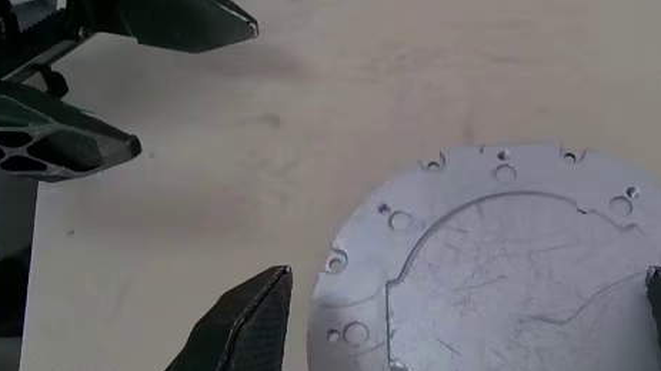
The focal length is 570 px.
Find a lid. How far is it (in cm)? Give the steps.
Position in the image: (510, 353)
Endpoints: (307, 345), (657, 345)
Apparent size = 657 - 307 = 350 px
Physical size ≈ 6.2 cm
Depth = focal length * physical size / apparent size = 570 * 6.2 / 350 = 10.1 cm
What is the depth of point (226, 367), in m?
0.07
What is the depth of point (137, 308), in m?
0.17
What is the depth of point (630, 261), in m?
0.10
